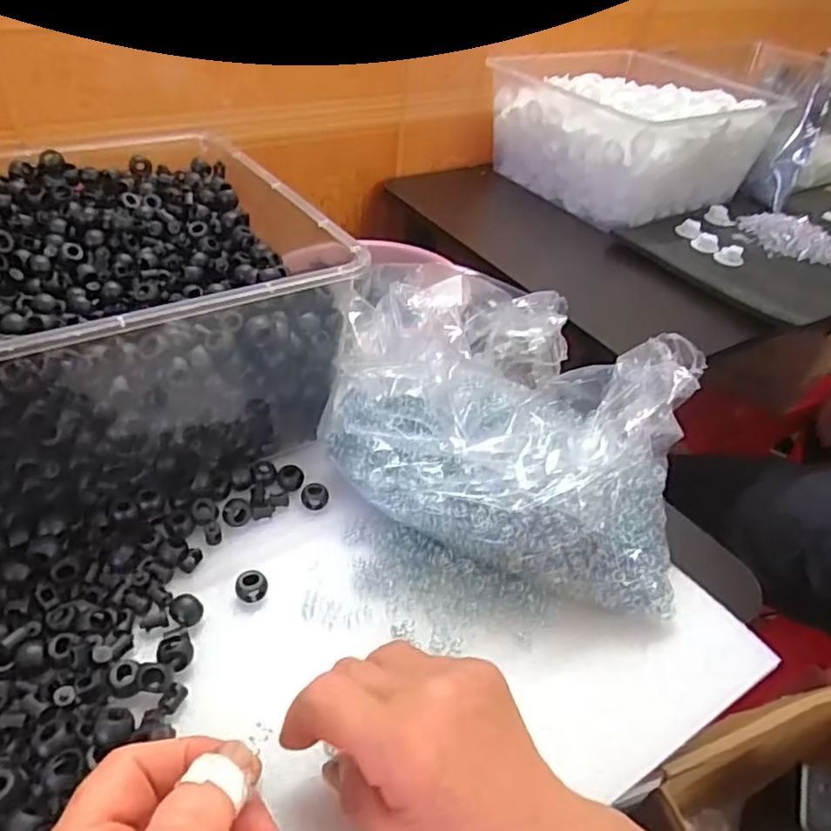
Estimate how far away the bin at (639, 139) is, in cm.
88.7
